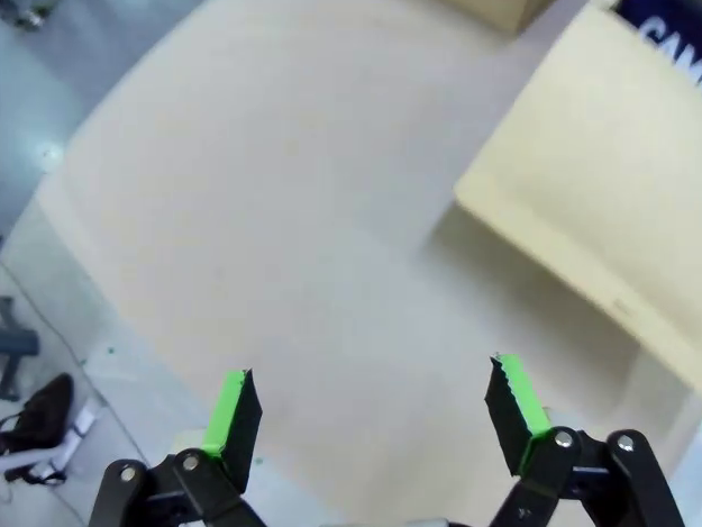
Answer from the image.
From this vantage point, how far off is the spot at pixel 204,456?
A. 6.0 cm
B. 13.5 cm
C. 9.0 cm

C. 9.0 cm

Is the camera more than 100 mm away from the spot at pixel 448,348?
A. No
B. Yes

B. Yes

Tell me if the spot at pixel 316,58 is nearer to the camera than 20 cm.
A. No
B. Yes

A. No

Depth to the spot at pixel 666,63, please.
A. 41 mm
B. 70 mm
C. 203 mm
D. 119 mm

C. 203 mm

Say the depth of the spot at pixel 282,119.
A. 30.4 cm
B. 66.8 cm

A. 30.4 cm

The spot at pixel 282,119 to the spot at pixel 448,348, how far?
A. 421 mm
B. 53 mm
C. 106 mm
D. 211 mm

D. 211 mm

